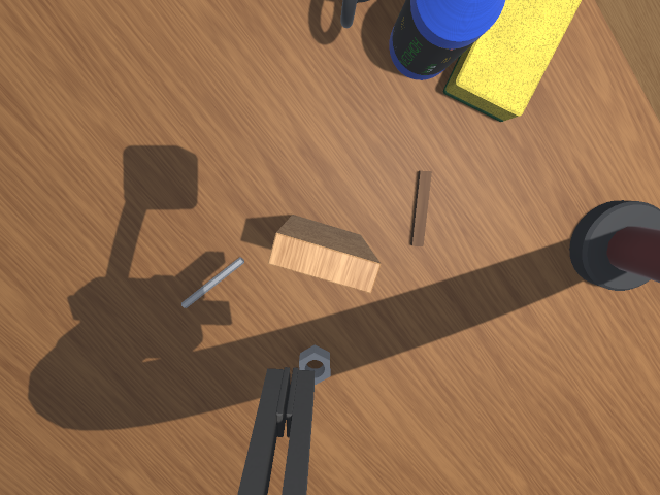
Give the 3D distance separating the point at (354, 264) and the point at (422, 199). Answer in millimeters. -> Roughly 142mm
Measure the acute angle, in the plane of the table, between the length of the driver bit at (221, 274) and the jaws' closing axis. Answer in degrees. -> Roughly 40°
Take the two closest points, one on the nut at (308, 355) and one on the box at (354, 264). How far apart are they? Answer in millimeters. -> Roughly 107mm
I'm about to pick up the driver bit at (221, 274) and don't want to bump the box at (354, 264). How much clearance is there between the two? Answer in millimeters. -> Roughly 51mm
